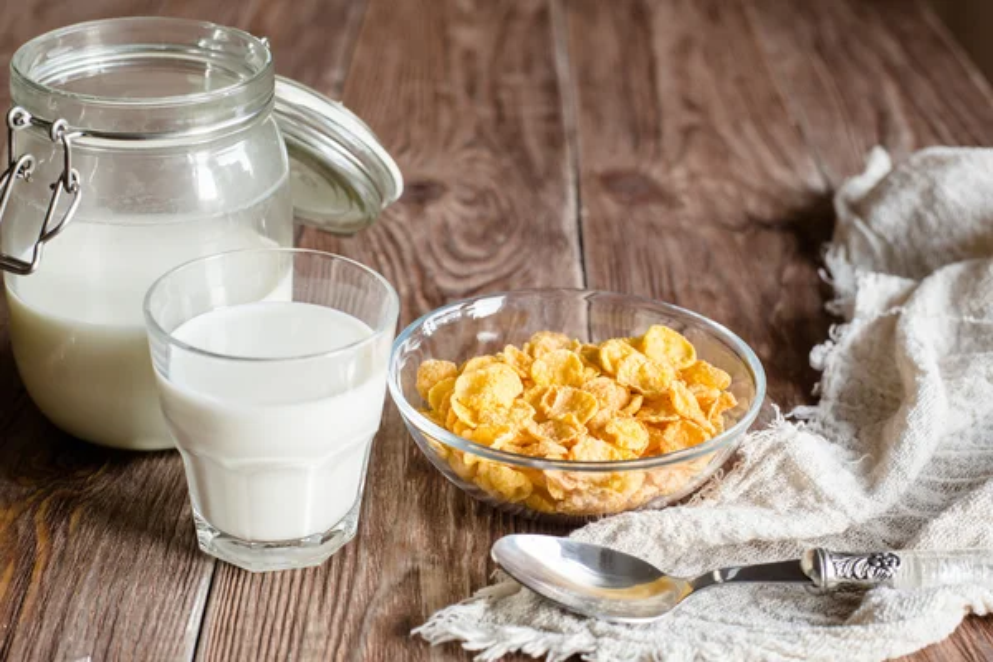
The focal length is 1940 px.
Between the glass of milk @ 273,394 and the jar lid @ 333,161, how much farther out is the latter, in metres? 0.12
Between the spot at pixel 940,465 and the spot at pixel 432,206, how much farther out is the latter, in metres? 0.23
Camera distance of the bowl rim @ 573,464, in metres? 0.67
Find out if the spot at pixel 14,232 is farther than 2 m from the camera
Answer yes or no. no
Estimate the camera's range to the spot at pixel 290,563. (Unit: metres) 0.68
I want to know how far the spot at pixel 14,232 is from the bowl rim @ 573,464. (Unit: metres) 0.23
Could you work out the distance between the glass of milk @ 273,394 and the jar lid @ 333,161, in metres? 0.15
